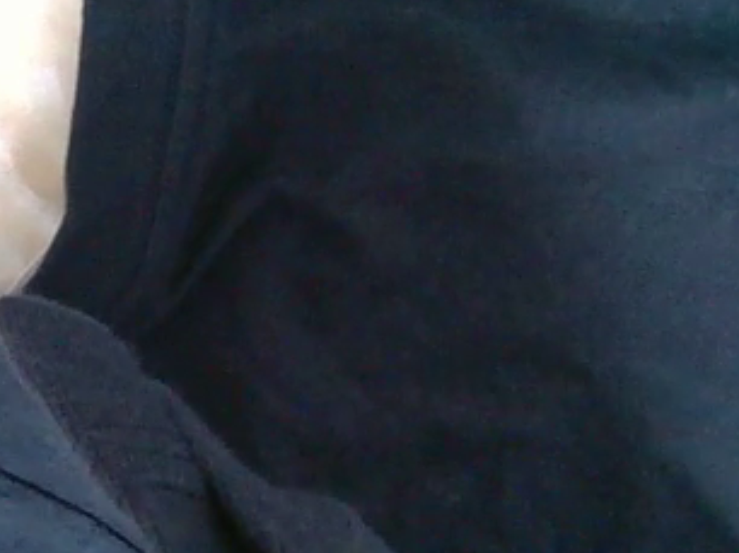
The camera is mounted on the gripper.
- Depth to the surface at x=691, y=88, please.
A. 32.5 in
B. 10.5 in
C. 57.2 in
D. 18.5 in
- B
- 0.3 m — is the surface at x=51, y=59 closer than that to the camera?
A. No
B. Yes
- B
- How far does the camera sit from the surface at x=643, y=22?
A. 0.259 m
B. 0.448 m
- A
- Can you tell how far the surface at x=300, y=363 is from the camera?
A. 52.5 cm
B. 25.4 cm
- B
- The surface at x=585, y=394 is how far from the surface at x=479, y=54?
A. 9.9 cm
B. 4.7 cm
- A
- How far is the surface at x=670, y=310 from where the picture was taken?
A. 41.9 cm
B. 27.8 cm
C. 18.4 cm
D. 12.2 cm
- B
